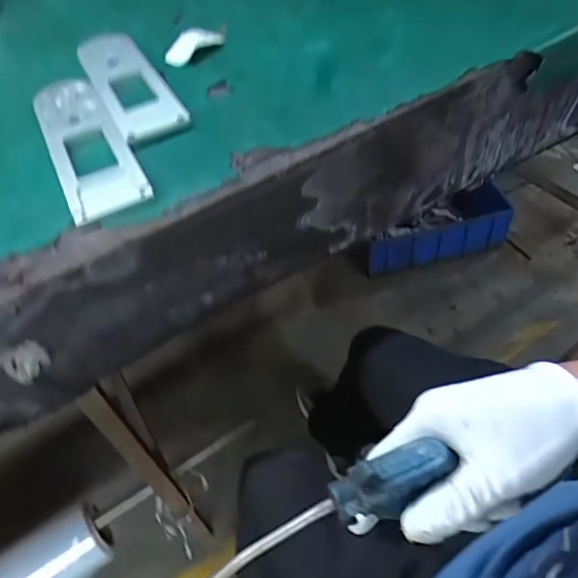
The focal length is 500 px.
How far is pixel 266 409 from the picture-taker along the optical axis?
1223 millimetres

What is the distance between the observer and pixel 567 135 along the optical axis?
0.750m

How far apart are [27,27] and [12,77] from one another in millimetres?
140

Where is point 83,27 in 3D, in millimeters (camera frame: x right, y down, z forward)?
(-305, -388, 746)

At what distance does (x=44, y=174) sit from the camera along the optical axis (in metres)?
0.520

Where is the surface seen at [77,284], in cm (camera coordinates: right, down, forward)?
(-19.6, -0.5, 46.5)

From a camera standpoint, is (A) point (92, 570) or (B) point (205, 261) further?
(A) point (92, 570)

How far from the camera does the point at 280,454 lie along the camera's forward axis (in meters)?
0.623

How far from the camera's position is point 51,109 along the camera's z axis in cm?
59.5

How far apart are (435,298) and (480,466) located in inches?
41.12

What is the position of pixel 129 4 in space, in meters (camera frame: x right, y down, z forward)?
(-0.222, -0.395, 0.698)

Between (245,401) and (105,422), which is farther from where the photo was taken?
(245,401)

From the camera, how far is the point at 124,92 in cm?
60.1

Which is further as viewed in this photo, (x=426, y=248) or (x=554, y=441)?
(x=426, y=248)

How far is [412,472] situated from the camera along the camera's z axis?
269 mm

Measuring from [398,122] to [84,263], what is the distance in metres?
0.360

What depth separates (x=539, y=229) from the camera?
1.254 meters

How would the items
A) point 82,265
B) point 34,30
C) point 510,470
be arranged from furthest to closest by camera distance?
point 34,30 → point 82,265 → point 510,470

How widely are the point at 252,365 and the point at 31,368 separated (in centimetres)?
74.5

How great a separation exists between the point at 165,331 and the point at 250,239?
150mm

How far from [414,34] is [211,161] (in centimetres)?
28.0

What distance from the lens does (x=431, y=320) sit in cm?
127.2

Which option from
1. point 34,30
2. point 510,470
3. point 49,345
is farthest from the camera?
point 34,30
